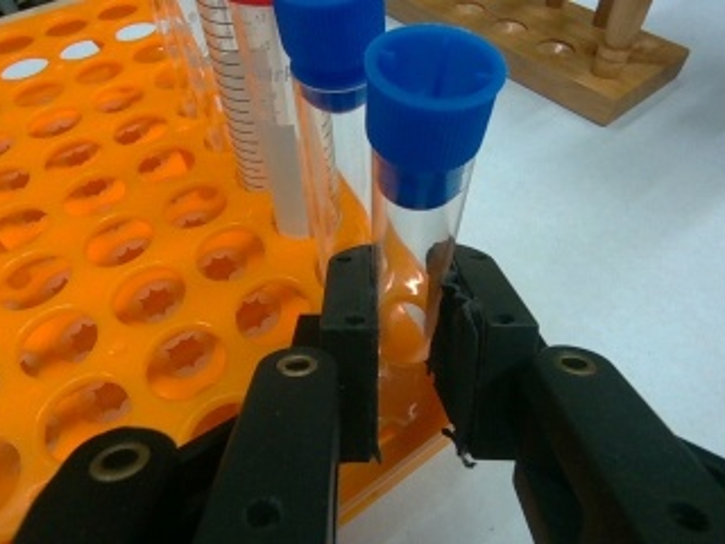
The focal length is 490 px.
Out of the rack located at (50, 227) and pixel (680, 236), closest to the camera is the rack located at (50, 227).
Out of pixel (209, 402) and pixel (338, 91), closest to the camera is pixel (338, 91).
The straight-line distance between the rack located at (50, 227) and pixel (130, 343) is 2.0 in.
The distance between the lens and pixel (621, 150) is 8.8 in.
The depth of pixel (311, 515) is 1.9 in.
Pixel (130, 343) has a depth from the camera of 4.4 in.
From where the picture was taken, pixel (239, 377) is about 4.2 in away.
